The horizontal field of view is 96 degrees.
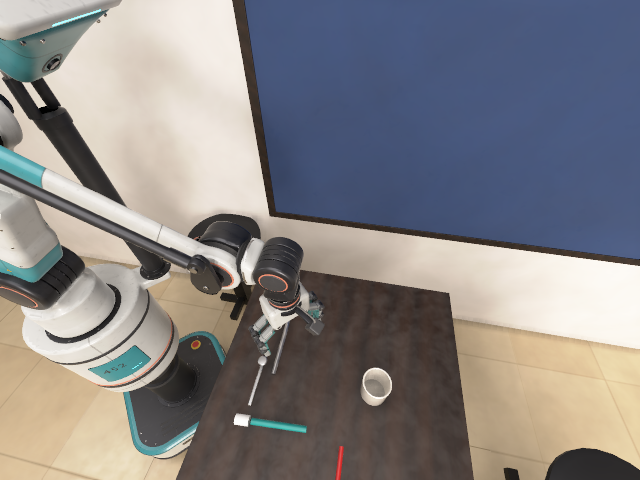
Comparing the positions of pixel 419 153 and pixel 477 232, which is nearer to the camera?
pixel 419 153

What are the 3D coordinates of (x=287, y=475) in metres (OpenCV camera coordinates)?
(-0.078, 0.565, 0.688)

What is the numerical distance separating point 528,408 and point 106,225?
6.489 ft

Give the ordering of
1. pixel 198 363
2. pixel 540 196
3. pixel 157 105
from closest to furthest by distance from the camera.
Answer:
pixel 540 196, pixel 157 105, pixel 198 363

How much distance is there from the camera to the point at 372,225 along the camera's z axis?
130.0cm

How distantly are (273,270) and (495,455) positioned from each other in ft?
5.319

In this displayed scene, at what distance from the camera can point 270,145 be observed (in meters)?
1.101

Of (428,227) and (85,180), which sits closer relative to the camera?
(85,180)

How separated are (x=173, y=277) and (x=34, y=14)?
1895 millimetres

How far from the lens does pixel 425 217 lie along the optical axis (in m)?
1.213

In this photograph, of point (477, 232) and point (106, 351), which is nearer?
point (106, 351)

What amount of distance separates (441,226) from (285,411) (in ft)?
3.045

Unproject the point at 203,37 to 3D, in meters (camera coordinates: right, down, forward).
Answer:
(-0.376, -0.653, 0.924)

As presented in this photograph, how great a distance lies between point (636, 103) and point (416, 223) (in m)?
0.711

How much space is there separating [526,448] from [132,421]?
1.841 m

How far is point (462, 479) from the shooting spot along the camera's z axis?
683 mm

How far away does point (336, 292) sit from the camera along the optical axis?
3.389ft

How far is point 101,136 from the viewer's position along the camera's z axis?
4.259 feet

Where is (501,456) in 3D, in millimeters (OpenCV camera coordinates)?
(859, 1024, 1355)

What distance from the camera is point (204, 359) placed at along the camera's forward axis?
146.1cm

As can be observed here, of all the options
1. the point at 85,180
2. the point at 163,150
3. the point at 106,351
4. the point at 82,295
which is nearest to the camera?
the point at 85,180

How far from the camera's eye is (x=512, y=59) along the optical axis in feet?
2.524

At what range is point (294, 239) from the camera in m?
1.566
